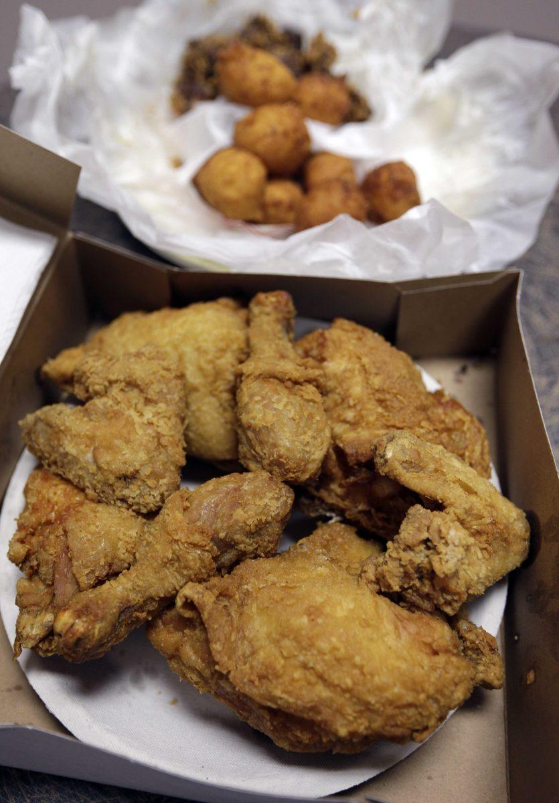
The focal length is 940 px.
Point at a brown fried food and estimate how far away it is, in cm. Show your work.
Pixel: (314, 650)
Opposite edges: (165, 613), (495, 676)
Size in the image = sqrt((495 - 165)^2 + (676 - 613)^2) = 336 px
Real size: about 14.5 cm
Depth = focal length * real size / size in the image = 940 * 14.5 / 336 = 40.6 cm
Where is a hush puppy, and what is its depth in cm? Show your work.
Pixel: (253, 75)
Opposite edges: (217, 61), (294, 91)
Size in the image = sqrt((294 - 217)^2 + (91 - 61)^2) = 83 px
Real size: about 5.4 cm
Depth = focal length * real size / size in the image = 940 * 5.4 / 83 = 61.2 cm
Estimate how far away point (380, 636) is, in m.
0.403
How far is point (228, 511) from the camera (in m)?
0.428
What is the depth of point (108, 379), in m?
0.464
